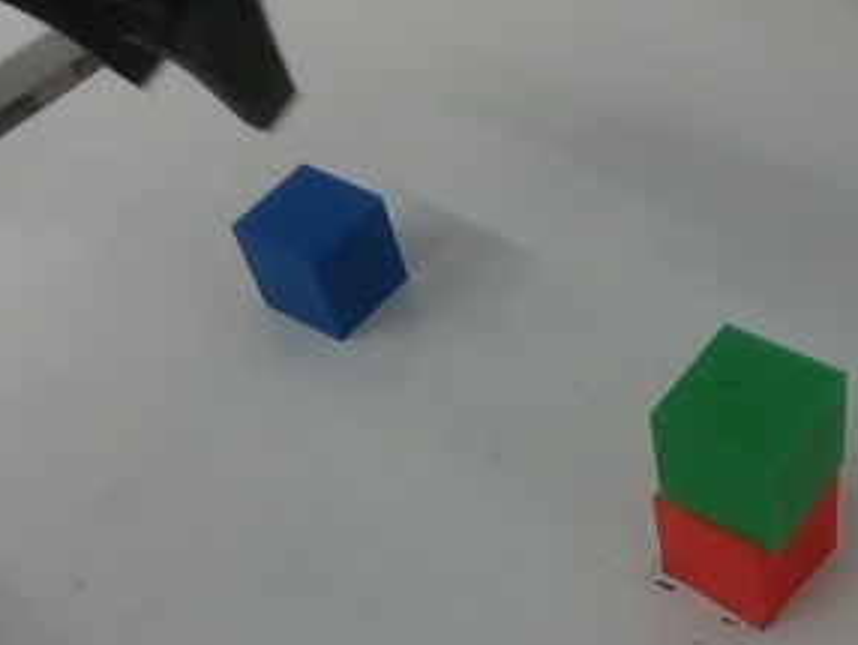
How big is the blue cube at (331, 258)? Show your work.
Real span ≈ 6.8 cm
Opposite edges: (268, 194), (378, 305)
Apparent span = sqrt((378 - 268)^2 + (305 - 194)^2) = 156 px
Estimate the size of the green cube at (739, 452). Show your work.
Real span ≈ 6.7 cm
Opposite edges: (707, 520), (788, 350)
Apparent span = sqrt((788 - 707)^2 + (520 - 350)^2) = 188 px
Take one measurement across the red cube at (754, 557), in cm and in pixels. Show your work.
Real span ≈ 6.5 cm
Opposite edges: (666, 566), (833, 550)
Apparent span = sqrt((833 - 666)^2 + (566 - 550)^2) = 168 px
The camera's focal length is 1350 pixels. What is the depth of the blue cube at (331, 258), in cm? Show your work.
Depth = focal length * real span / apparent span = 1350 * 6.8 / 156 = 58.8 cm
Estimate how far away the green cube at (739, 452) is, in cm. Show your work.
Depth = focal length * real span / apparent span = 1350 * 6.7 / 188 = 48.1 cm
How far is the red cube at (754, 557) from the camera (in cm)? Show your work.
Depth = focal length * real span / apparent span = 1350 * 6.5 / 168 = 52.2 cm
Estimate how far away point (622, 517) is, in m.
0.560
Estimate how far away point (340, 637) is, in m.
0.540
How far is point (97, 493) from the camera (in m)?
0.597
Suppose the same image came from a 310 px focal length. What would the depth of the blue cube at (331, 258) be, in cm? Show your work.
Depth = focal length * real span / apparent span = 310 * 6.8 / 156 = 13.5 cm
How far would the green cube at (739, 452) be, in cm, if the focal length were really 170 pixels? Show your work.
Depth = focal length * real span / apparent span = 170 * 6.7 / 188 = 6.1 cm
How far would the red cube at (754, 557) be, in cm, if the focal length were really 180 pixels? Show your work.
Depth = focal length * real span / apparent span = 180 * 6.5 / 168 = 7.0 cm
